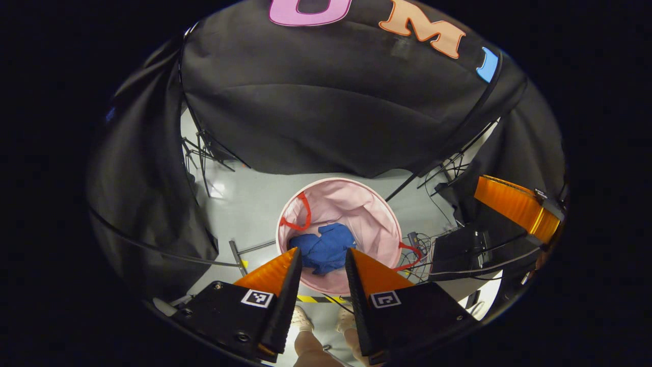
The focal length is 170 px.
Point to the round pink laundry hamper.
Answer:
(356, 204)

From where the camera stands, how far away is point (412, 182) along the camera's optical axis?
1172 millimetres

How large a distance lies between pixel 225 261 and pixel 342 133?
0.997 metres

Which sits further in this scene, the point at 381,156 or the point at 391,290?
the point at 381,156

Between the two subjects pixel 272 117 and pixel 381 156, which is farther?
pixel 381 156

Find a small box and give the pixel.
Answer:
(418, 242)

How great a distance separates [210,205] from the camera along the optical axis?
0.820 meters

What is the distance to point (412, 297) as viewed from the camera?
0.059 m

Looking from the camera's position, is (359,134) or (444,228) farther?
(444,228)

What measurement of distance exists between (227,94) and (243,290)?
28.56 inches

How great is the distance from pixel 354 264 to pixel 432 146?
72.4 centimetres

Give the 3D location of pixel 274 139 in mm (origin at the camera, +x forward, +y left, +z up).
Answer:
(720, 242, 248)

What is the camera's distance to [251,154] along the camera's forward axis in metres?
0.799

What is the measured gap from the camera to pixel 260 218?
0.850 m

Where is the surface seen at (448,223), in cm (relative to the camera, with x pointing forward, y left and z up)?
(107.9, -106.0, -36.3)

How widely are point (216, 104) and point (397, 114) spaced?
29.92 inches

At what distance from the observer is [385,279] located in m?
0.091

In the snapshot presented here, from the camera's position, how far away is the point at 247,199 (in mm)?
877

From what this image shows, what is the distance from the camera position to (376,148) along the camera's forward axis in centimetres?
72.0
